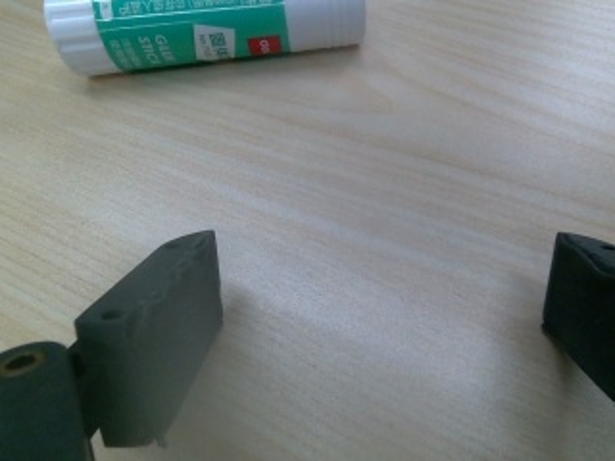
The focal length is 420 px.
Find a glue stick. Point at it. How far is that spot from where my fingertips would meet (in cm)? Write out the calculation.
Where the fingertips would meet: pixel (380, 254), depth: about 11.2 cm
Glue stick: pixel (204, 33), depth: about 13.0 cm
Ahead = object depth - fingertip depth = 13.0 - 11.2 = 1.8 cm
Right of the fingertips: about -5.3 cm
Down from the fingertips: about -6.8 cm
Total distance = sqrt(ahead^2 + right^2 + down^2) = sqrt(1.8^2 + (-5.3)^2 + (-6.8)^2) = 8.8 cm
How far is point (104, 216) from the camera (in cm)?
11.7
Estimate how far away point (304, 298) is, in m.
0.10
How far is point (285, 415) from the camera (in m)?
0.09
